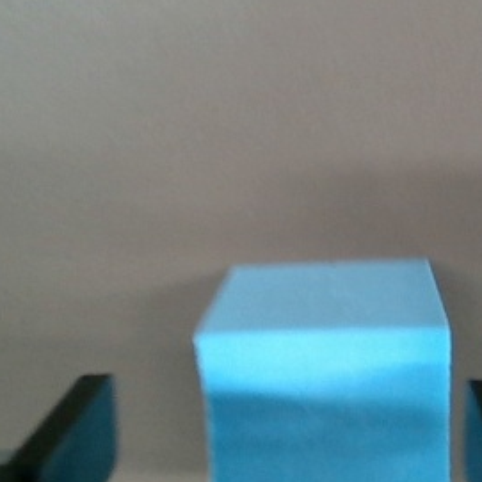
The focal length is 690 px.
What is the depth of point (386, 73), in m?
0.215
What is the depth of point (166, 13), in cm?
21.3
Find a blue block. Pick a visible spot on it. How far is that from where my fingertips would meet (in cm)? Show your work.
Where the fingertips would meet: pixel (295, 402), depth ≈ 16.4 cm
Blue block: pixel (326, 354), depth ≈ 15.5 cm
Forward = object depth - fingertip depth = 15.5 - 16.4 = -0.9 cm
Right of the fingertips ≈ 0.8 cm
Down from the fingertips ≈ -1.4 cm
Straight-line distance = sqrt(forward^2 + right^2 + down^2) = sqrt((-0.9)^2 + 0.8^2 + (-1.4)^2) = 1.8 cm
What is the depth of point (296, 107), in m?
0.217
